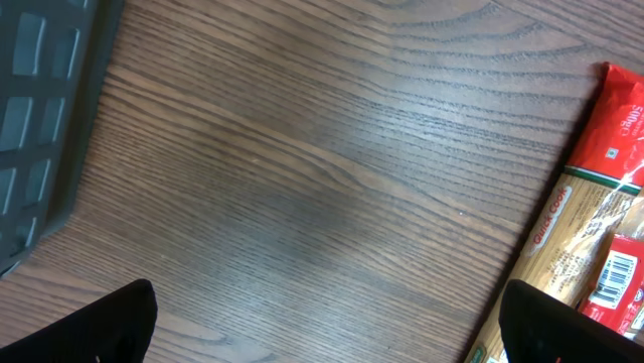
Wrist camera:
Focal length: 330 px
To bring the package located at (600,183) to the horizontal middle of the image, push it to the left.
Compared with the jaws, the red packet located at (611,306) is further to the right in the image.
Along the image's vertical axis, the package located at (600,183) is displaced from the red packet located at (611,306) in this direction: up.
